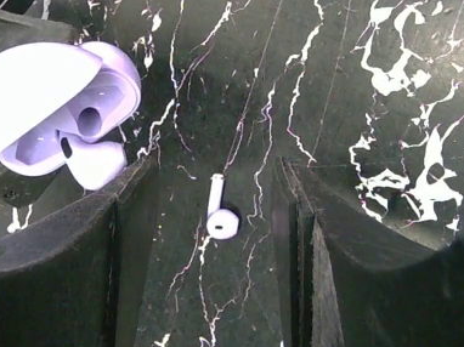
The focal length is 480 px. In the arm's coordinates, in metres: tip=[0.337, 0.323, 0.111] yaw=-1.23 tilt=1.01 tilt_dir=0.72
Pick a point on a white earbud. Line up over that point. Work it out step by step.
White earbud: pixel (221, 221)
Spot straight below the gripper: (315, 150)
Error right in the picture ~ -0.046 m
Error up in the picture ~ -0.037 m
Picture right, in the arm's axes = (cos(yaw), sin(yaw)) = (cos(-1.23), sin(-1.23)) = (0.334, -0.942)
Picture up, in the arm's axes = (-sin(yaw), cos(yaw)) = (0.942, 0.334)
Move = error right * picture right + error up * picture up = -0.046 * (0.334, -0.942) + (-0.037) * (0.942, 0.334) = (-0.050, 0.031) m
Goal = tip + move = (0.337, 0.323) + (-0.050, 0.031) = (0.287, 0.354) m
Distance to move = sqrt((-0.050)**2 + 0.031**2) = 0.059 m
Lined up already (within 0.02 m)? 0.059 >= 0.02, so no
